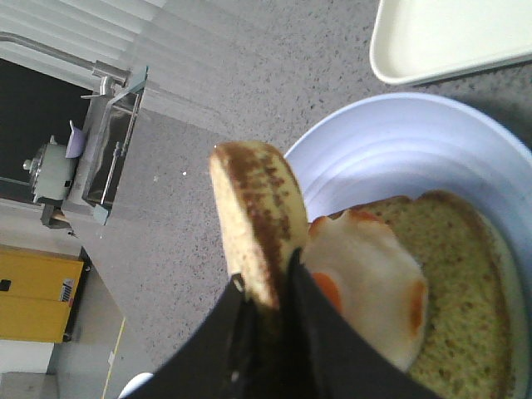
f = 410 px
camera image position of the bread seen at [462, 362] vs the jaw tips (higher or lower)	Lower
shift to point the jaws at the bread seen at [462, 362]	Right 67 mm, down 38 mm
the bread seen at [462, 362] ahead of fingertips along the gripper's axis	18 mm
